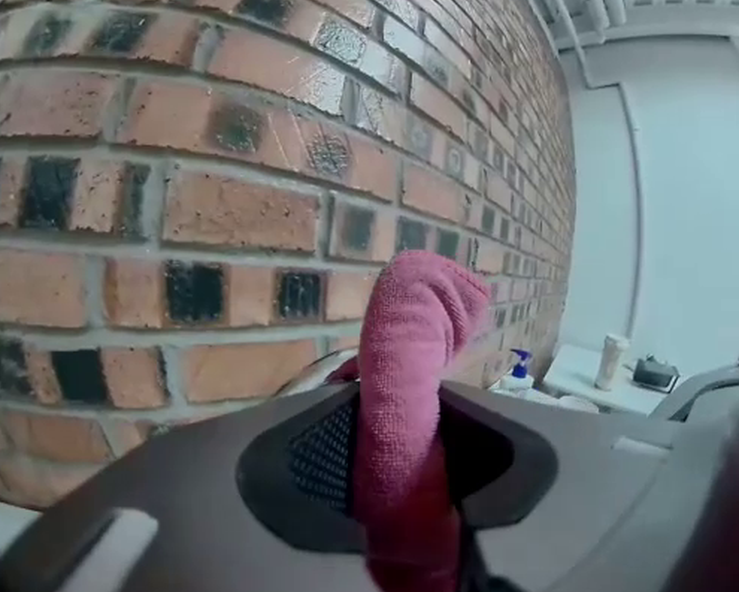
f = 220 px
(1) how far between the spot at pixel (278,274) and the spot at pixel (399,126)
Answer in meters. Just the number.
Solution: 0.191
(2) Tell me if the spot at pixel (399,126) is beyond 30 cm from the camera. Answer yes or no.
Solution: No
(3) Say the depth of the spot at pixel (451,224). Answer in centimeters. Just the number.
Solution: 27.7
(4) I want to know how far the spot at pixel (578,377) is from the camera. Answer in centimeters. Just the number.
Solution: 62.3
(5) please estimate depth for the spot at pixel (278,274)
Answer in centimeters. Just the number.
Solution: 16.8
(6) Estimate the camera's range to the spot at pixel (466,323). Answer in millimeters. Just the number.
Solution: 107
